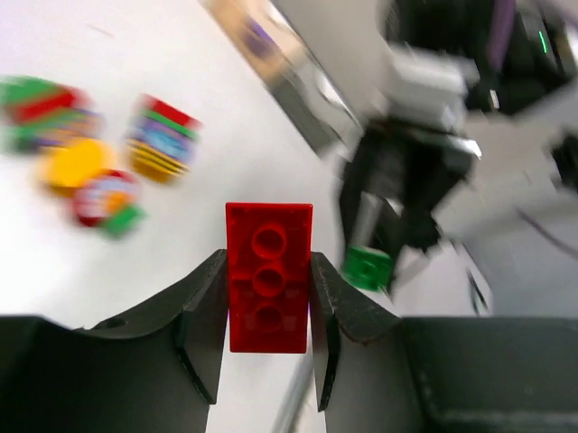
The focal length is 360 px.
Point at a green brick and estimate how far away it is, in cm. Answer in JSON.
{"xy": [123, 221], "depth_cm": 35.2}
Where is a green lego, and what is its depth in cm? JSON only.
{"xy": [368, 265], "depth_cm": 28.6}
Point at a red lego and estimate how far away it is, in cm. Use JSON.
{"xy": [267, 234], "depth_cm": 13.5}
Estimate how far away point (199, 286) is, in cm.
10.3
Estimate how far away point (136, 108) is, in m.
0.431
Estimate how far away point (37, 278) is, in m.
0.316
